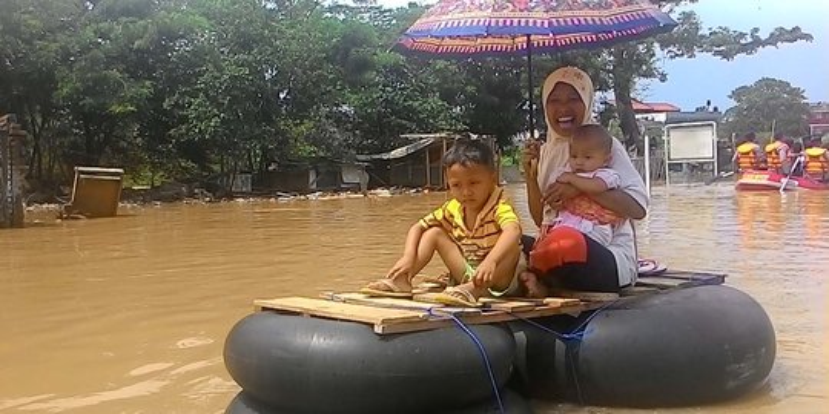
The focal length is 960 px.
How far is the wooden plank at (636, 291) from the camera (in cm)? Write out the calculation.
Opposite edges: (620, 291), (658, 289)
True span ≈ 17.5 cm
Apparent span = √((658 - 620)² + (291 - 289)²) = 38 px
Distance = focal length · true span / apparent span = 960 · 17.5 / 38 = 442.1 cm
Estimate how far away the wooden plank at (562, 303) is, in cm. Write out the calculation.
Opposite edges: (543, 301), (581, 303)
True span ≈ 16.5 cm
Apparent span = √((581 - 543)² + (303 - 301)²) = 38 px
Distance = focal length · true span / apparent span = 960 · 16.5 / 38 = 416.8 cm
